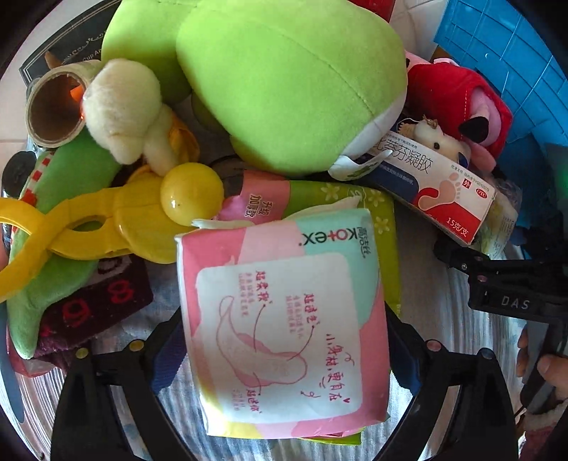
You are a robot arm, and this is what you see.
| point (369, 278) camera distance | 0.06m |
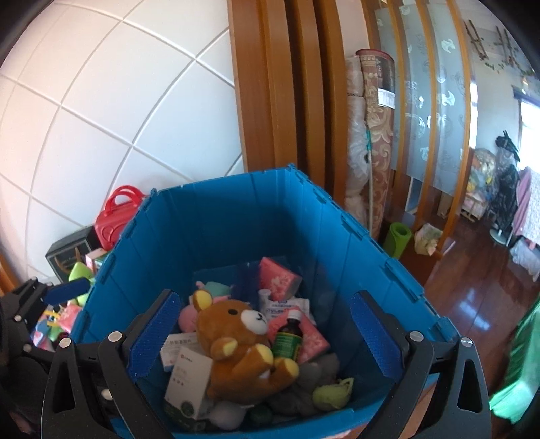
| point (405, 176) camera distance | 1.06m |
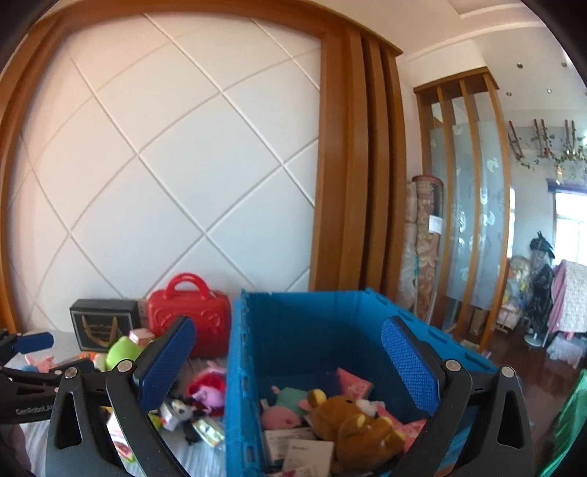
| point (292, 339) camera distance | 0.64m |
